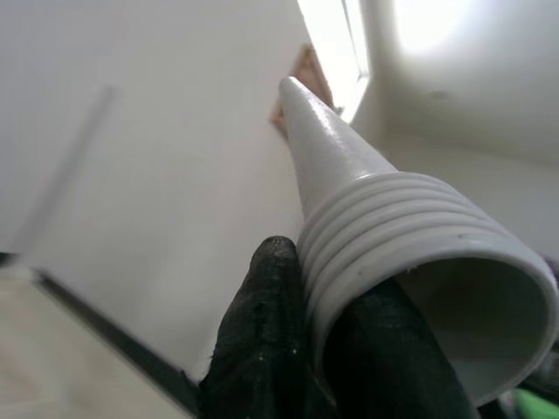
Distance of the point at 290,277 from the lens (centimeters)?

I'd say 6.7 cm.

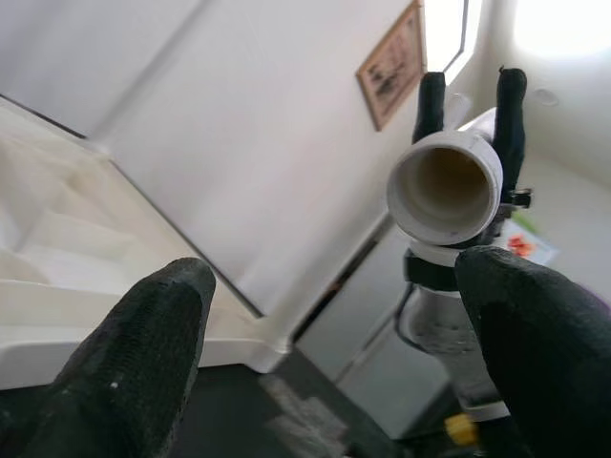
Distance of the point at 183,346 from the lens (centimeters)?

I'd say 7.7 cm.

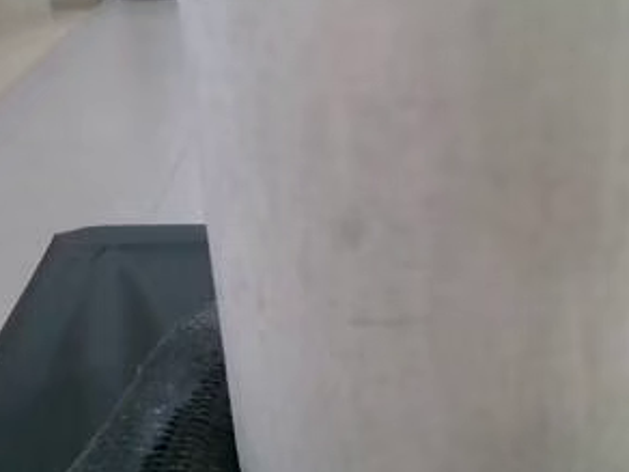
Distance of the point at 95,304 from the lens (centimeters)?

I'd say 39.7 cm.

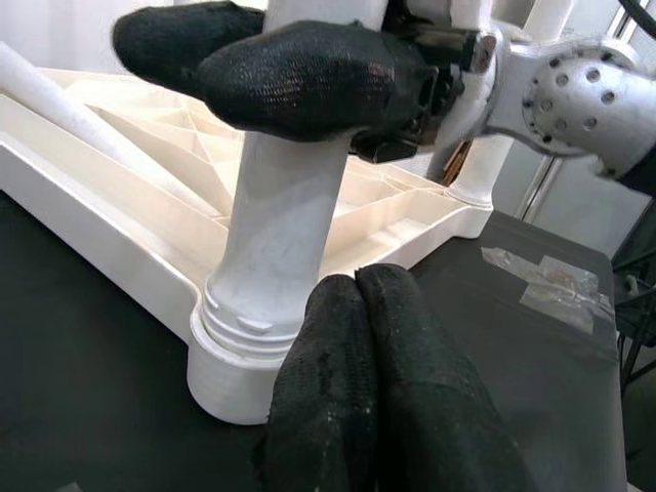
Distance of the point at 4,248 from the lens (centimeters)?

I'd say 22.7 cm.

